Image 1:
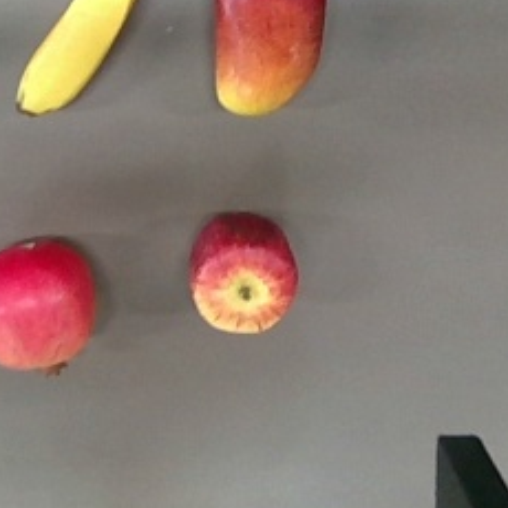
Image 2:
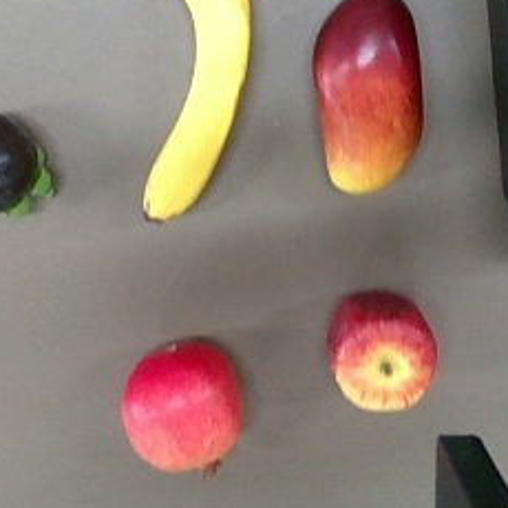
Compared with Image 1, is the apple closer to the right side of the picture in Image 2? yes
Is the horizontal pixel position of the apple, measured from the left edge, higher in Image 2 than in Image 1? yes
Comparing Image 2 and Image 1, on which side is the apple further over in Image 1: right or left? left
